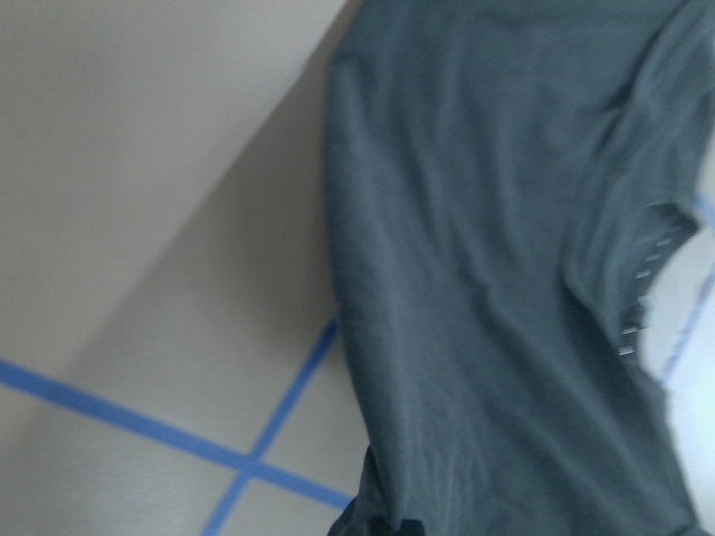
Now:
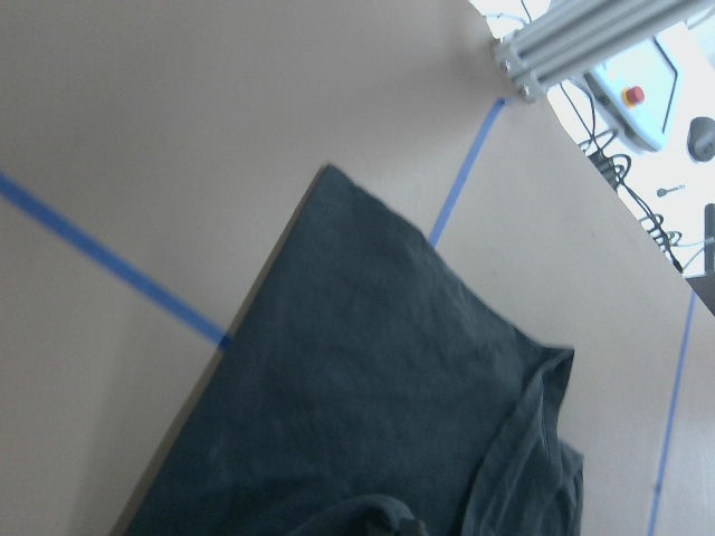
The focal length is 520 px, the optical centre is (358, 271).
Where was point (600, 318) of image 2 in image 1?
out of view
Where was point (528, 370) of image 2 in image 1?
out of view
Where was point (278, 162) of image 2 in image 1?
out of view
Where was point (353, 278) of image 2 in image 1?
out of view
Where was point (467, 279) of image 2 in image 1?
out of view
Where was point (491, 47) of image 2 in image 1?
out of view
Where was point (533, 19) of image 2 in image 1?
out of view
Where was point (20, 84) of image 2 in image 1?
out of view
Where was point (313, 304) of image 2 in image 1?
out of view
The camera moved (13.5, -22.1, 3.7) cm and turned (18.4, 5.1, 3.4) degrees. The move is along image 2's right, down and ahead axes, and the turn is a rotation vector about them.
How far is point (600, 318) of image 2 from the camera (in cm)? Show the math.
Match in image 1: out of view, so can't triangulate
Estimated depth ≈ 56.1 cm
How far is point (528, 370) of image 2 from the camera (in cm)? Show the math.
Match in image 1: out of view, so can't triangulate
Estimated depth ≈ 47.6 cm
